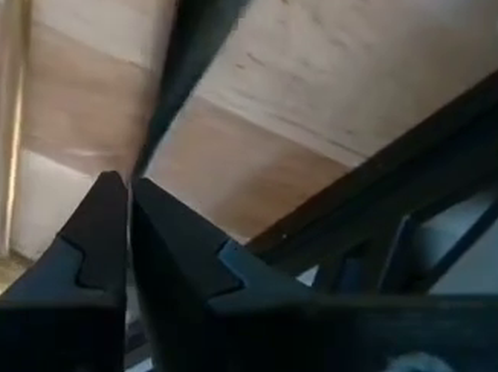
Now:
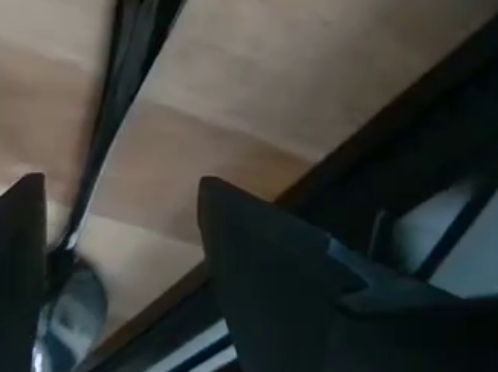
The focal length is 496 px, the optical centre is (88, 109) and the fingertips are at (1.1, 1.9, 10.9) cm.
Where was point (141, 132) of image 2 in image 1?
[193, 130]
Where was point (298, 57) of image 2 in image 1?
[341, 74]
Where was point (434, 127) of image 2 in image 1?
[460, 145]
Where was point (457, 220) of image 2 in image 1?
[473, 228]
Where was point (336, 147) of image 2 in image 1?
[370, 156]
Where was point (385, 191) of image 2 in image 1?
[410, 199]
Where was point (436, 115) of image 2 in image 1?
[463, 135]
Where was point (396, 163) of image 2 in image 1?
[423, 175]
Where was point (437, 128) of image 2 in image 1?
[463, 147]
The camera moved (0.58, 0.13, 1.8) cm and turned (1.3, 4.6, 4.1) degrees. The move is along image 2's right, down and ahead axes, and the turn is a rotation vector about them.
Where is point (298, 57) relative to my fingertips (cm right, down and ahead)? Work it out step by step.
Same point in image 1: (341, 74)
Lens distortion: small
With the camera's turn undone = (341, 74) rotated by (-1.3, -4.6, -4.1) degrees = (290, 70)
Shift in y = 70 - 57 = 13 px
Pixels from centre = 70 - 109 = -39 px
Depth = (focal length · move down - pixels from centre · move ahead) / shift = (496 · 0.13 - (-39) · 1.8) / 13 = (64.48 - (-70.2)) / 13 = 134.68 / 13 = 10.4 cm
Right of the camera = (x - centre x) · depth / focal length = (298 - 88) · 10.4 / 496 = 4.4 cm
Down from the camera = (y - centre y) · depth / focal length = (57 - 109) · 10.4 / 496 = -1.1 cm
Offset = (right, down, depth) - fingertips = (4.4, -1.1, 10.4) - (1.1, 1.9, 10.9) = (3.3, -3.0, -0.5) cm
Is that point where the fingertips would close? no
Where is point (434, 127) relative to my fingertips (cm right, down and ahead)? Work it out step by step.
Same point in image 1: (460, 145)
Lens distortion: small
With the camera's turn undone = (460, 145) rotated by (-1.3, -4.6, -4.1) degrees = (404, 130)
Shift in x = 404 - 434 = -30 px
Pixels from centre = 404 - 88 = 316 px
Depth = (focal length · move right - pixels from centre · move ahead) / shift = (496 · 0.58 - 316 · 1.8) / (-30) = (287.68 - 568.8) / (-30) = -281.12 / (-30) = 9.4 cm
Right of the camera = (x - centre x) · depth / focal length = (434 - 88) · 9.4 / 496 = 6.6 cm
Down from the camera = (y - centre y) · depth / focal length = (127 - 109) · 9.4 / 496 = 0.3 cm
Offset = (right, down, depth) - fingertips = (6.6, 0.3, 9.4) - (1.1, 1.9, 10.9) = (5.5, -1.6, -1.5) cm
Is that point where the fingertips would close? no
